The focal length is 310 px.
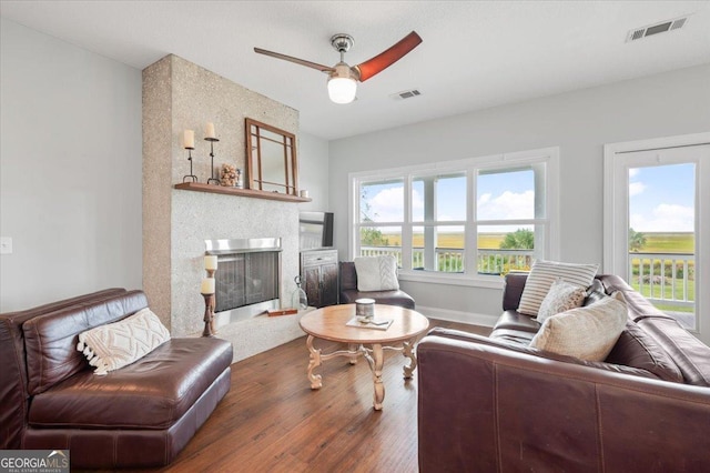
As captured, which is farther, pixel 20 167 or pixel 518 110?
pixel 518 110

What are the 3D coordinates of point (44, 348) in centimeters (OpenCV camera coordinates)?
(-157, 56, 158)

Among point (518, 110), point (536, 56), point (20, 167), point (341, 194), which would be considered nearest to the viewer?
point (20, 167)

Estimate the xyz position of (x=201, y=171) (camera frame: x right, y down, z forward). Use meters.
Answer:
(-1.46, -0.61, 2.95)

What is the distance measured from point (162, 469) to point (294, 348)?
1.73 meters

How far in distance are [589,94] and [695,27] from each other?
98 centimetres

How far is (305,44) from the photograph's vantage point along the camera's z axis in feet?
8.25

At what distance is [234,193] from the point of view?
3.07m

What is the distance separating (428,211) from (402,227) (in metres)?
0.46

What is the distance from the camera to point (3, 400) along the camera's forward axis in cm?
152

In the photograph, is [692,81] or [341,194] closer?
[692,81]

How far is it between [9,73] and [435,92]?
360 cm

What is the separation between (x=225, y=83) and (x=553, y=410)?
3568mm

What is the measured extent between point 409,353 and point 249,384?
51.5 inches

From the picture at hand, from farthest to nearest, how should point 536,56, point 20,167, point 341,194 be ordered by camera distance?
point 341,194
point 536,56
point 20,167

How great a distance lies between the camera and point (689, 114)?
2934 mm

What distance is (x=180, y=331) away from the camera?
9.09 ft

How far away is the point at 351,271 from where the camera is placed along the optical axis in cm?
423

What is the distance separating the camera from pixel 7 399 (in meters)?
1.52

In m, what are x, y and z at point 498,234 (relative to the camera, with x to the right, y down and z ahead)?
(1.84, -0.02, 3.99)

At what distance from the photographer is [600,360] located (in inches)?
51.8

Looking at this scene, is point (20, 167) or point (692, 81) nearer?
point (20, 167)

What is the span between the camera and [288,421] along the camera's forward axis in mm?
1986
